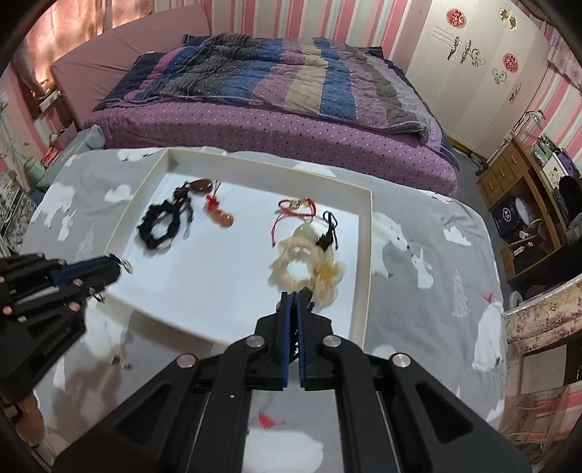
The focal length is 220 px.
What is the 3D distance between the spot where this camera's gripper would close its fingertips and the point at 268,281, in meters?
0.137

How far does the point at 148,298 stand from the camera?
0.753ft

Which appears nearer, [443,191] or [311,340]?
[311,340]

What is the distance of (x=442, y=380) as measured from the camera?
217 millimetres

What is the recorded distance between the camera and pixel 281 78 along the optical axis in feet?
3.167

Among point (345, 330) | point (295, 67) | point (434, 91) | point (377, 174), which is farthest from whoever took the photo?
point (434, 91)

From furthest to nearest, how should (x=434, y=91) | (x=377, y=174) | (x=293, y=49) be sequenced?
(x=434, y=91)
(x=293, y=49)
(x=377, y=174)

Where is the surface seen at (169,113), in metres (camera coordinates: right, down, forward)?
(-0.596, -0.614, 0.852)

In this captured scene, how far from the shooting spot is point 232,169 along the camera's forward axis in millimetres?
315

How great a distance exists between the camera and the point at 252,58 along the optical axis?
1108 millimetres

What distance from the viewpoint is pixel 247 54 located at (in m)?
1.102

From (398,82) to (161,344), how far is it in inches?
74.69

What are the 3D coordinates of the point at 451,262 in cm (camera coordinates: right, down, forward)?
(26.9, 3.9, 30.7)

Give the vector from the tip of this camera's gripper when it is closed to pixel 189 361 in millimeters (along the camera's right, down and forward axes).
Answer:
(-38, 7, -64)

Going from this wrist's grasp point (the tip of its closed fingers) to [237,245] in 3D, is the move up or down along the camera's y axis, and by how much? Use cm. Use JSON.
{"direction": "up", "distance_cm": 2.8}

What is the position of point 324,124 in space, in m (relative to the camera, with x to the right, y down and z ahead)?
(0.140, -0.490, 0.866)

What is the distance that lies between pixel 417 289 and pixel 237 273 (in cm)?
24.5

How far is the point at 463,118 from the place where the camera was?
162.8cm

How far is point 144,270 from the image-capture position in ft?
0.801

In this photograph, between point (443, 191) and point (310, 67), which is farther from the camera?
point (310, 67)

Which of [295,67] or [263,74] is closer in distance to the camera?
[263,74]

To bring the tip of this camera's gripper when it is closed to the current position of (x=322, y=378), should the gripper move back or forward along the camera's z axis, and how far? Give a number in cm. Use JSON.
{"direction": "back", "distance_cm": 6.4}

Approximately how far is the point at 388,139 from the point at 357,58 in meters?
1.269

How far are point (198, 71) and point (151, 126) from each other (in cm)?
48.7

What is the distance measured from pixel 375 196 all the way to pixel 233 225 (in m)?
0.230

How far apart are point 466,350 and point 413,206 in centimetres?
26.4

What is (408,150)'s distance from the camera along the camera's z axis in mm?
868
